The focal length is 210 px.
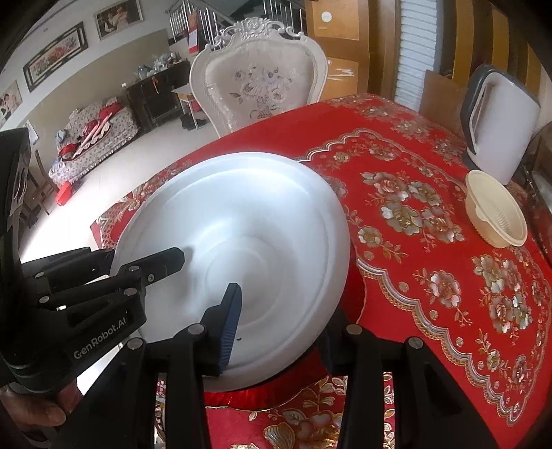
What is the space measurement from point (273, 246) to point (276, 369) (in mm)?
94

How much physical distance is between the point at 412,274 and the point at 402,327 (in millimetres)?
60

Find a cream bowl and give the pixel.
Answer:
[496, 214]

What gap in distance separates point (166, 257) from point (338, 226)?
0.113m

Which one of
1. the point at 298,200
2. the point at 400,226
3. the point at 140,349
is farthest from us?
the point at 400,226

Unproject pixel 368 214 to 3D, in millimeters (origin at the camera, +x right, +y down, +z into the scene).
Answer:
(116, -25, 241)

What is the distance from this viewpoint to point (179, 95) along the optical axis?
1.933 m

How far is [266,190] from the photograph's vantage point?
0.149 m

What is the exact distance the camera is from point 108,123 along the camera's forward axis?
1.927 meters

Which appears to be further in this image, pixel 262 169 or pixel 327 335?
pixel 262 169

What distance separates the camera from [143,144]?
2191 millimetres

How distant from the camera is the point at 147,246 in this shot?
0.471 ft

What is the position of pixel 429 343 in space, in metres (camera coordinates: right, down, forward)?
(0.150, 0.105, 0.144)

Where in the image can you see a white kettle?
(500, 120)

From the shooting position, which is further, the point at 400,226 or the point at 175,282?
the point at 400,226

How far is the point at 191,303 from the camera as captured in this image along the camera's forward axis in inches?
5.95

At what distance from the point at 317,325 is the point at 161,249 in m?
0.131

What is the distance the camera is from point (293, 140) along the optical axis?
0.357m

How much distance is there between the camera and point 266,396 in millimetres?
104
